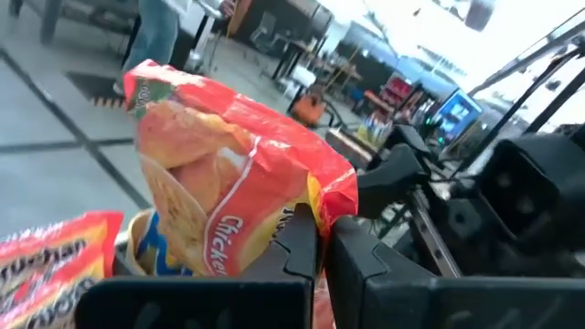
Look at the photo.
**Question:** Estimate, in the real 3D scene, the distance from pixel (105,43) to pixel (386,206). Tell me briefly.
**Answer:** Approximately 4.074 m.

**Question:** Checking: how far is pixel (29,233) from my camera right now? Tell me briefly.
**Answer:** Looks like 0.222 m.

**Question:** What's the z-distance of pixel (58,269) from the camera? Tell me briefly.
**Answer:** Estimated at 0.217 m.

**Question:** Say the depth of pixel (364,20). Tell me briefly.
**Answer:** About 5.199 m.

**Question:** Give me the range from the camera to pixel (105,43). Tell me briefly.
**Answer:** About 3.323 m from the camera.

**Question:** Please verify whether the lens is less than 0.05 m from pixel (271,128). Return a boolean.
**Answer:** False

**Question:** Tell me by how much pixel (386,206) is farther from the camera than pixel (503,234). Tell me briefly.
**Answer:** Depth difference is 0.043 m.

